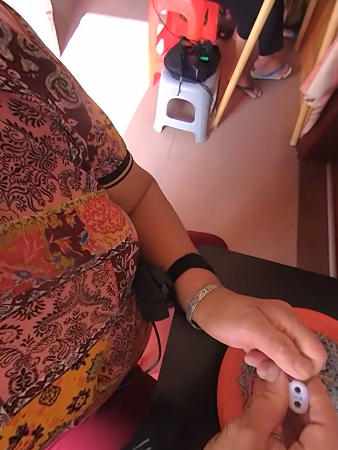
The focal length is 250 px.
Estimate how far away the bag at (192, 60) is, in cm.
118.0
